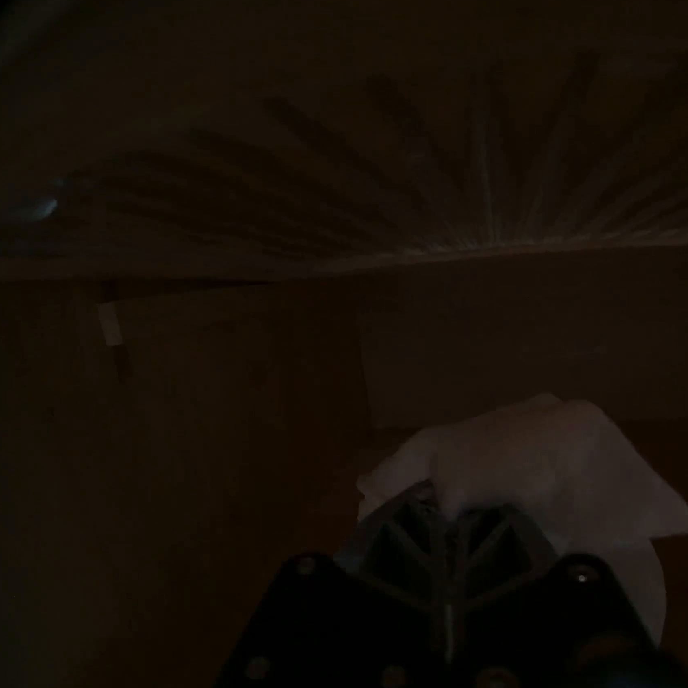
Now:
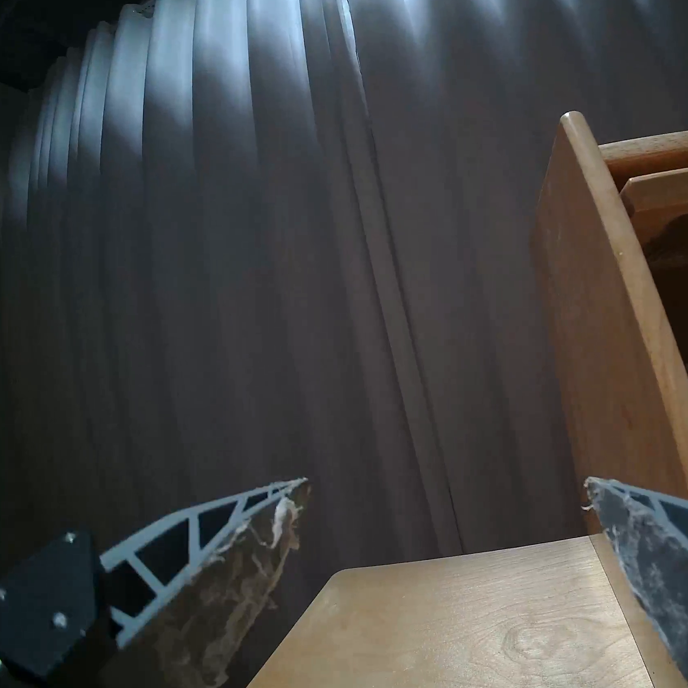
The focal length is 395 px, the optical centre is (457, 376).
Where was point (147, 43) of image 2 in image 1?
out of view
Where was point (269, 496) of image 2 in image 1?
on the gripper
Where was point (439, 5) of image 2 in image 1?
out of view
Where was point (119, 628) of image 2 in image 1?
on the gripper
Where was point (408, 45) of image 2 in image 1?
out of view
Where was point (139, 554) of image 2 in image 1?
on the gripper
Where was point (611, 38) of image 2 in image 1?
out of view
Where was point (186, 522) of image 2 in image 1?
on the gripper
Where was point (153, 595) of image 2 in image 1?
on the gripper
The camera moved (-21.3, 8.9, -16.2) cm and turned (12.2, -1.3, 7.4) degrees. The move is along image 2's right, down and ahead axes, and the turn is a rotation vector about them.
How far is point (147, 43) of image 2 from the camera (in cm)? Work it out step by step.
Same point in image 1: out of view, so can't triangulate
Depth ≈ 108.7 cm
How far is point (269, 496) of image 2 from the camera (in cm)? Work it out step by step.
Same point in image 1: it moves with the camera, so can't triangulate
Depth ≈ 8.8 cm
